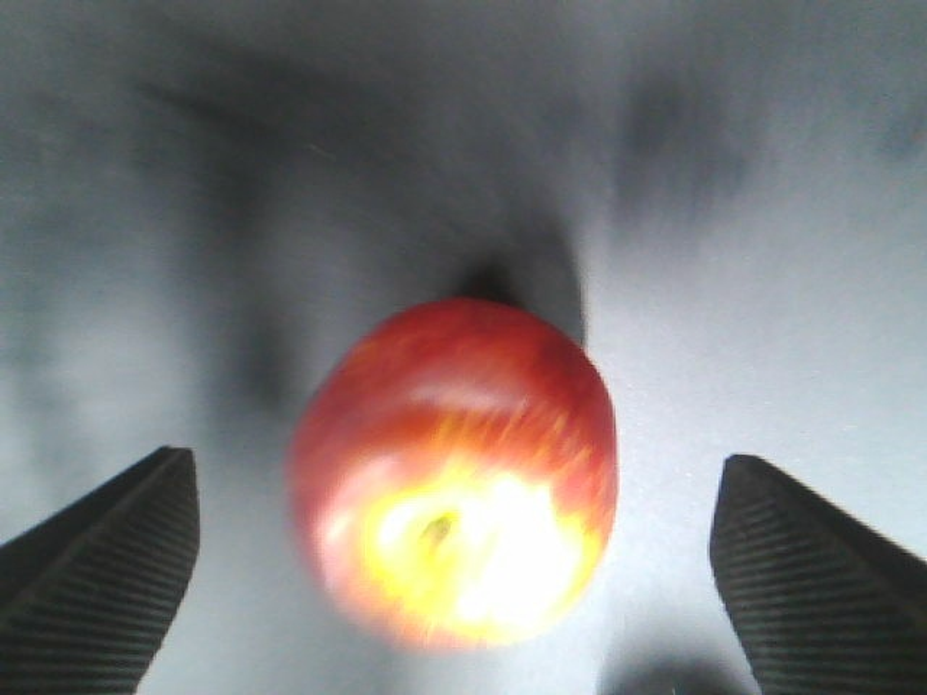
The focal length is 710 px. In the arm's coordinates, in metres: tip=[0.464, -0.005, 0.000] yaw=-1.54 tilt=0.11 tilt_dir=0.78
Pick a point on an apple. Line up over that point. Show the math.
Apple: at (455, 456)
Spot straight below the gripper: (471, 439)
Error right in the image ≈ -0.003 m
Error up in the image ≈ -0.004 m
Image right, in the arm's axes = (cos(yaw), sin(yaw)) = (cos(-1.54), sin(-1.54)) = (0.031, -1.000)
Image up, in the arm's axes = (-sin(yaw), cos(yaw)) = (1.000, 0.031)
Move = error right × image right + error up × image up = -0.003 × (0.031, -1.000) + (-0.004) × (1.000, 0.031) = (-0.004, 0.003) m
New position = tip + move = (0.464, -0.005) + (-0.004, 0.003) = (0.460, -0.002) m
Distance to move = √((-0.004)² + 0.003²) = 0.005 m
Lined up before moving (within 0.02 m)? 0.005 < 0.02, so yes
